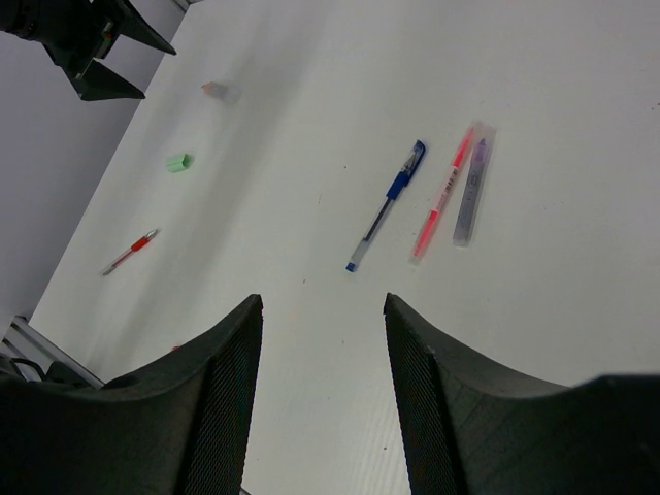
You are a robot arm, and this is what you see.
**The blue pen near (387, 206) is how far from the dark grey pen near (469, 186), in inches?**
3.2 inches.

**Out of the surface at (125, 70) and the dark grey pen near (469, 186), which is closer in?**
The dark grey pen near (469, 186).

**Tell me how far into the scene the red pen near (441, 193) sits, measured from the camera. I need it in inches.**
14.8 inches.

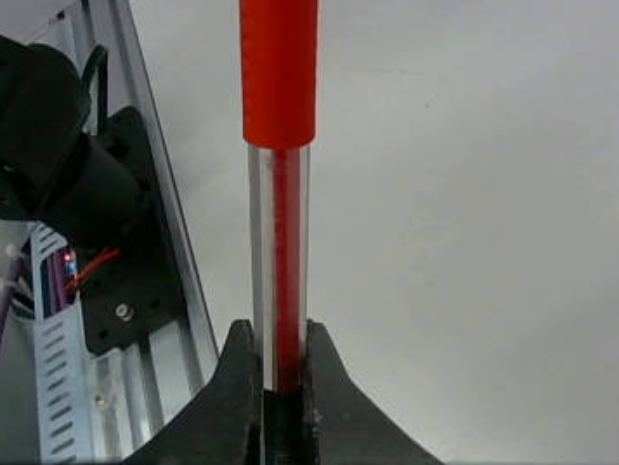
**The surface at (158, 32) is how far from the red pen near (276, 143), in inches?**
20.6 inches.

**Out of the surface at (586, 464) and the red pen near (276, 143), which is closer in?**
The red pen near (276, 143).

**Tell me how far into the scene the surface at (271, 153) sits, measured from the camera. I need it in inches.**
3.7 inches.

